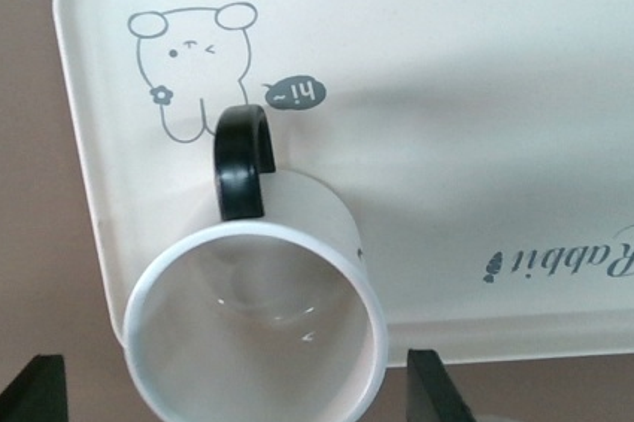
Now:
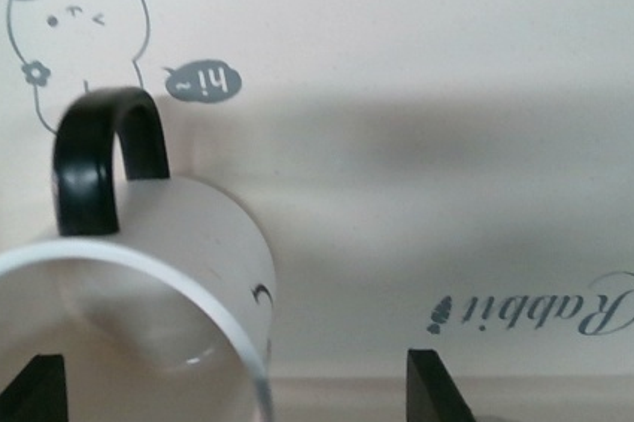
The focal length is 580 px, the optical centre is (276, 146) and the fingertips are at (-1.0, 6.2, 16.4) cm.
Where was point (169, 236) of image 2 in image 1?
[298, 215]
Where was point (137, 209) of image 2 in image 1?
[267, 197]
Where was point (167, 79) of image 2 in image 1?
[266, 93]
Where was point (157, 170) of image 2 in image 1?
[267, 166]
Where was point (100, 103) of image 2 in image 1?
[240, 120]
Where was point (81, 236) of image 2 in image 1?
[239, 219]
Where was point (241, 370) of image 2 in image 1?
[349, 315]
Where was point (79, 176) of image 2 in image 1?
[235, 175]
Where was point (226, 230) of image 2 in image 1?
[329, 208]
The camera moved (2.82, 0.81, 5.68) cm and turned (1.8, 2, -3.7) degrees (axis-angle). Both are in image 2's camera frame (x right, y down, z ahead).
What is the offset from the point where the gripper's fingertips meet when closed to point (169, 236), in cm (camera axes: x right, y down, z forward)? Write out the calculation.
Match in image 1: (298, 215)
Lens distortion: small
Without the rotation = (298, 215) rotated by (-1.8, -2, 3.7) degrees = (273, 234)
Disparity in x = 273 - 169 = 104 px
Pixels from centre = 273 - 276 = -3 px
Depth = (focal length * move right - pixels from centre * move ahead) / disparity = (580 * 2.82 - (-3) * 5.68) / 104 = (1635.6 - (-17.04)) / 104 = 1652.64 / 104 = 15.9 cm
Right of the camera = (x - centre x) * depth / focal length = (169 - 276) * 15.9 / 580 = -2.9 cm
Down from the camera = (y - centre y) * depth / focal length = (236 - 146) * 15.9 / 580 = 2.5 cm
Offset = (right, down, depth) - fingertips = (-2.9, 2.5, 15.9) - (-1.0, 6.2, 16.4) = (-1.9, -3.7, -0.5) cm
Would the fingertips close on that exact spot? no
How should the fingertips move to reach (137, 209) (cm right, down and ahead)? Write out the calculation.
Match in image 1: (267, 197)
Lens distortion: small
Without the rotation = (267, 197) rotated by (-1.8, -2, 3.7) degrees = (243, 214)
Disparity in x = 243 - 137 = 106 px
Pixels from centre = 243 - 276 = -33 px
Depth = (focal length * move right - pixels from centre * move ahead) / disparity = (580 * 2.82 - (-33) * 5.68) / 106 = (1635.6 - (-187.44)) / 106 = 1823.04 / 106 = 17.2 cm
Right of the camera = (x - centre x) * depth / focal length = (137 - 276) * 17.2 / 580 = -4.1 cm
Down from the camera = (y - centre y) * depth / focal length = (209 - 146) * 17.2 / 580 = 1.9 cm
Offset = (right, down, depth) - fingertips = (-4.1, 1.9, 17.2) - (-1.0, 6.2, 16.4) = (-3.1, -4.3, 0.8) cm
Would the fingertips close on that exact spot? no
